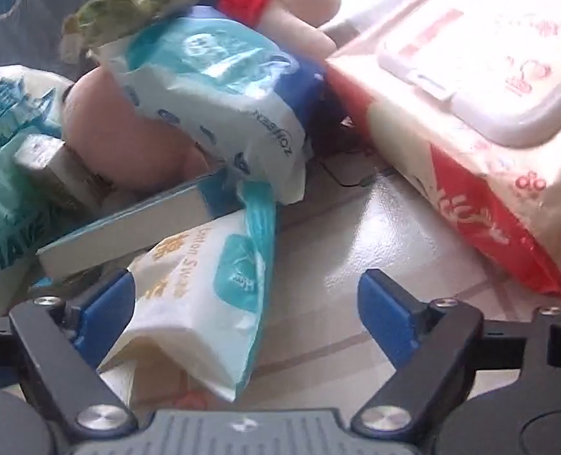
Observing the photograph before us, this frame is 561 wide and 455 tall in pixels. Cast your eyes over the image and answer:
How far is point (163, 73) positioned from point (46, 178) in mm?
123

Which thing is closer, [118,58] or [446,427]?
[446,427]

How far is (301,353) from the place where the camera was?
0.695ft

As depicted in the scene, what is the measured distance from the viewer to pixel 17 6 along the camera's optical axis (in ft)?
4.411

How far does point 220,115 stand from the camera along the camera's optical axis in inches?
9.56

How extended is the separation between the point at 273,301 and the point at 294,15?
22.6 centimetres

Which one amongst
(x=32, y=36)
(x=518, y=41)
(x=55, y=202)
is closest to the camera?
(x=518, y=41)

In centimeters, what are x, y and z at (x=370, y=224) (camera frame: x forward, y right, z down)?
(24.0, 4.5, -0.1)

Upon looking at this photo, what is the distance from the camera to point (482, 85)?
0.193 meters

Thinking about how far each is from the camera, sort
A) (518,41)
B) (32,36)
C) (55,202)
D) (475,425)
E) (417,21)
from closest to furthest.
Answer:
(475,425), (518,41), (417,21), (55,202), (32,36)

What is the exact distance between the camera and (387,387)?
2.96 inches

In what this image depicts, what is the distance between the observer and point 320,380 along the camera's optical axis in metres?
0.199

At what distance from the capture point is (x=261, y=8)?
339 mm

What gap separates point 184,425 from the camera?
0.212 feet

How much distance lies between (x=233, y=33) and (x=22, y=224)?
196 mm

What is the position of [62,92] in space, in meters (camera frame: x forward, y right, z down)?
(0.369, -0.185, -0.112)

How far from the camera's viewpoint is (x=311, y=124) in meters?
0.265

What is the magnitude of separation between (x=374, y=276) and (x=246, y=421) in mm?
80

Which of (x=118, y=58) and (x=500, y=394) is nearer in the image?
(x=500, y=394)

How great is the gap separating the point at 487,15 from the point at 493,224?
122 millimetres

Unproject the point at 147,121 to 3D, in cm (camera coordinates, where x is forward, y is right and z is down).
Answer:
(28.9, -8.3, -6.6)

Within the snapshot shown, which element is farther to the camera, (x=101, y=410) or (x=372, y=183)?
(x=372, y=183)

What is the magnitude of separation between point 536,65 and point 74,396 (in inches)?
8.13
